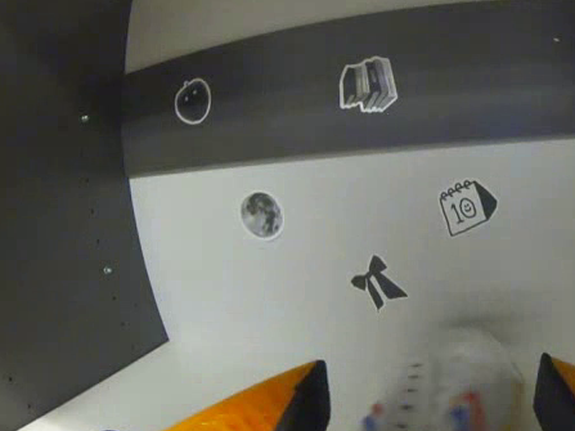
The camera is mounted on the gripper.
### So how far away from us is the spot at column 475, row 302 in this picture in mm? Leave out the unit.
279

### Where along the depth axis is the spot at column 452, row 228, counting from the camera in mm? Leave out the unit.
277

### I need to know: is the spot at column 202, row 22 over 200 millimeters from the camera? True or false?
true

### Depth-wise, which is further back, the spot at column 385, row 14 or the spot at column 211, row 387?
spot at column 211, row 387

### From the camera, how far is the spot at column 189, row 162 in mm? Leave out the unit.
371

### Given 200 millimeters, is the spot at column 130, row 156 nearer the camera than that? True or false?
false

